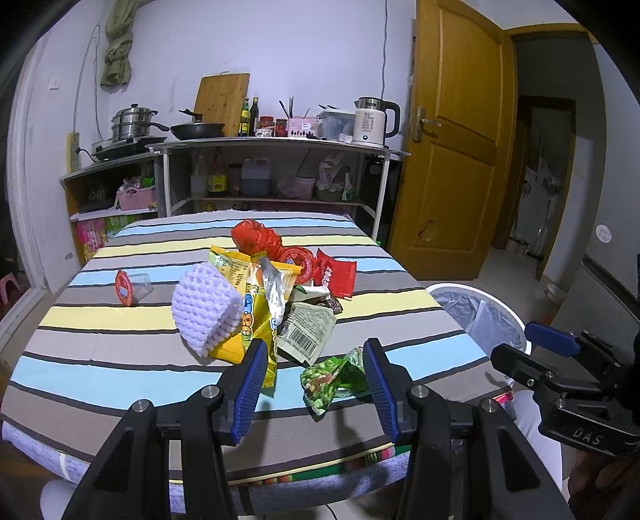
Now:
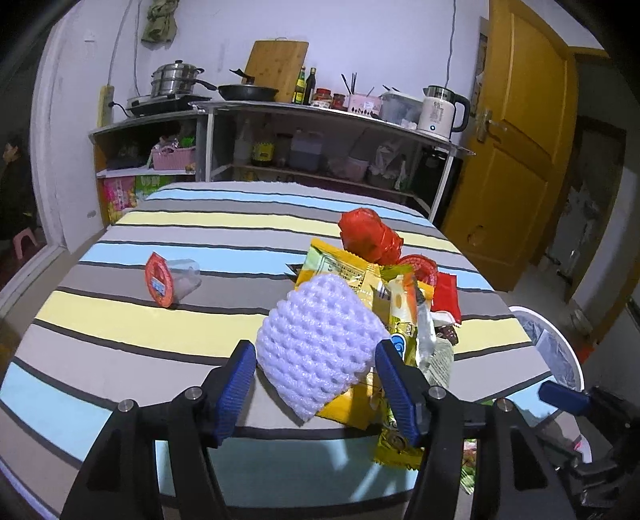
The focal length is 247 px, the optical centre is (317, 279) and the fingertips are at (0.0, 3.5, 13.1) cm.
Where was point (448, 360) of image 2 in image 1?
[321, 320]
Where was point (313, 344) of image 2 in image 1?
[194, 306]
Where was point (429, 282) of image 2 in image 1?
[304, 265]
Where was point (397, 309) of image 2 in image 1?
[249, 277]
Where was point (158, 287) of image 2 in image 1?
[123, 293]
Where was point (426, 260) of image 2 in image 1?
[302, 249]
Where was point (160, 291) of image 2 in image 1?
[125, 295]
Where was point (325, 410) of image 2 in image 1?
[218, 351]
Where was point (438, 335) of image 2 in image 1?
[318, 303]
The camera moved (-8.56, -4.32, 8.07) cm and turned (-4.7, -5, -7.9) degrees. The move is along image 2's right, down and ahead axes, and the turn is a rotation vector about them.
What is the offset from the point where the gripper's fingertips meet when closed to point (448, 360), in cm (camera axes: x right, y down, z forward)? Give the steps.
In image 1: (321, 320)
Lens distortion: too large to triangulate
Estimated depth ≈ 17.5 cm
Right of the camera ≈ 10.8 cm
Down from the camera ≈ 6.7 cm
Offset = (right, down, depth) − fingertips = (10.8, 6.7, 17.5) − (0.0, 3.5, 13.1) = (10.8, 3.2, 4.4) cm
Between the fingers? no
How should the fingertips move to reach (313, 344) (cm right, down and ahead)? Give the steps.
In image 1: (194, 306)
Lens distortion: too large to triangulate
Estimated depth ≈ 11.8 cm
Right of the camera = (x − centre x) × depth ÷ focal length = (313 − 317) × 11.8 ÷ 247 = -0.2 cm
Down from the camera = (y − centre y) × depth ÷ focal length = (344 − 279) × 11.8 ÷ 247 = 3.1 cm
Offset = (right, down, depth) − fingertips = (-0.2, 3.1, 11.8) − (0.0, 3.5, 13.1) = (-0.2, -0.4, -1.3) cm
Between the fingers? yes
